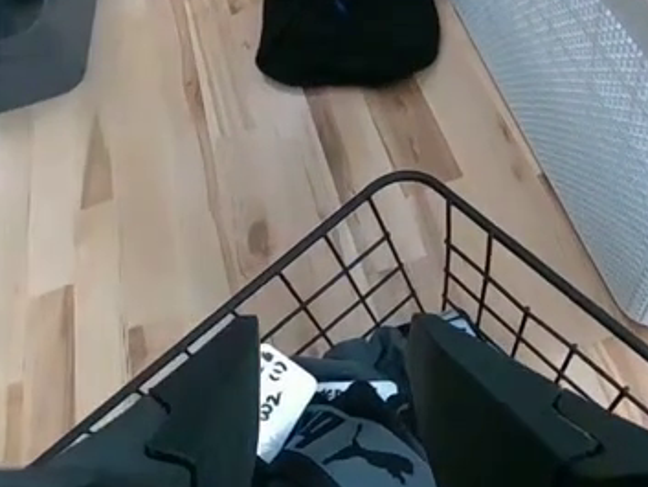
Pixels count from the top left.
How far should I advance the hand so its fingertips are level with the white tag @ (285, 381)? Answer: Roughly 137mm
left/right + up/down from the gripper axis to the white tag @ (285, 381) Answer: Left: 12mm, then down: 103mm
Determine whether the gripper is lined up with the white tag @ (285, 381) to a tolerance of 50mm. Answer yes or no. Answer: No
